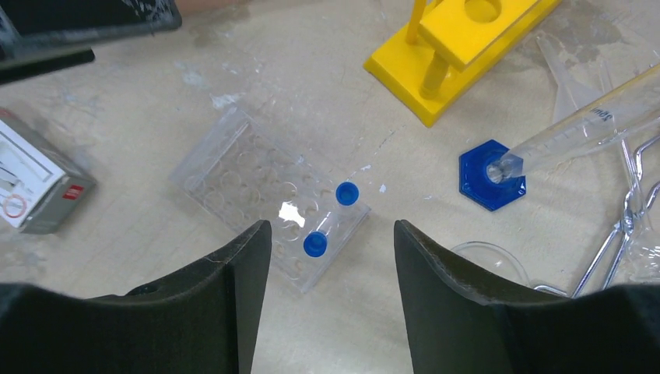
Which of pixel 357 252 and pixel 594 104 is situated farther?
pixel 357 252

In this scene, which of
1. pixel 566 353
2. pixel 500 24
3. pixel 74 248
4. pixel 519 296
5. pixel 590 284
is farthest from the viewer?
pixel 74 248

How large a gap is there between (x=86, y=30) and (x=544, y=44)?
32.6cm

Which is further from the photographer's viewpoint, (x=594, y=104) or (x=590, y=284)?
(x=590, y=284)

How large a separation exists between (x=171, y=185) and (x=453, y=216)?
23.2 cm

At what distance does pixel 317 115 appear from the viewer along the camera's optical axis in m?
0.287

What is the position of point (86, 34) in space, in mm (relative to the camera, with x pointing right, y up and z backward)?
(-81, 51, -109)

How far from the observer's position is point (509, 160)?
9.33 inches

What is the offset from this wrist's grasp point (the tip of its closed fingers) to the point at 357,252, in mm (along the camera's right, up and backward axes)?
(18, -32, -117)

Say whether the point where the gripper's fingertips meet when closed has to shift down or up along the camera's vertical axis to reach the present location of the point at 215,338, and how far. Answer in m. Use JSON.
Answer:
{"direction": "down", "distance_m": 0.019}

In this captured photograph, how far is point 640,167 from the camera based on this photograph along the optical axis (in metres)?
0.269

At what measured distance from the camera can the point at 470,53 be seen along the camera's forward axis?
0.631 feet

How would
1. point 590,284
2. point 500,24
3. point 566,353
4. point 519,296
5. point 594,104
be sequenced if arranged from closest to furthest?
1. point 566,353
2. point 519,296
3. point 594,104
4. point 500,24
5. point 590,284

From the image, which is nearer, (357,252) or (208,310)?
(208,310)

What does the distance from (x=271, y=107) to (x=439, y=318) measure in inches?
9.61

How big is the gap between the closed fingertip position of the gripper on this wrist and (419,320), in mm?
58

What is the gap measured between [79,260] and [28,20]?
0.791 feet

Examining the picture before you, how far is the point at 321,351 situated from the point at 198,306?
0.690 feet

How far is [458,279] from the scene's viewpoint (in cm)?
8.3

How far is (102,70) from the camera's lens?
301mm

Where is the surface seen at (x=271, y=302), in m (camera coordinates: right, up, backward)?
(-0.051, -0.086, -0.263)

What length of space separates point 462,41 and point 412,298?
0.507 ft

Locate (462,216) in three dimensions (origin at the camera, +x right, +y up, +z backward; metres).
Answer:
(0.100, -0.019, -0.268)

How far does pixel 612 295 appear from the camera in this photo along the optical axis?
0.118ft

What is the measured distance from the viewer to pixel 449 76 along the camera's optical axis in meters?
0.273

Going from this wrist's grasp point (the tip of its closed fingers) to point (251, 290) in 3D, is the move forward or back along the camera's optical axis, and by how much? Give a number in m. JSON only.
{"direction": "back", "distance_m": 0.039}

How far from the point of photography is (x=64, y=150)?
0.290m
